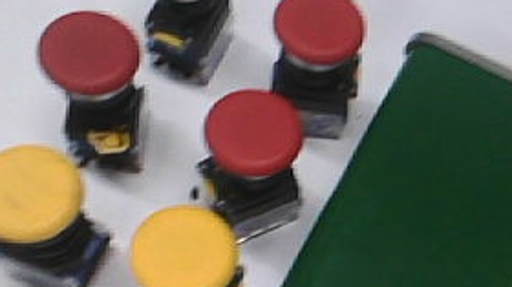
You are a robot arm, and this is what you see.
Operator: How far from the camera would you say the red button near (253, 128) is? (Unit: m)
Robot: 0.341 metres
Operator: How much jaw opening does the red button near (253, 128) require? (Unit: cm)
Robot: 3.6 centimetres
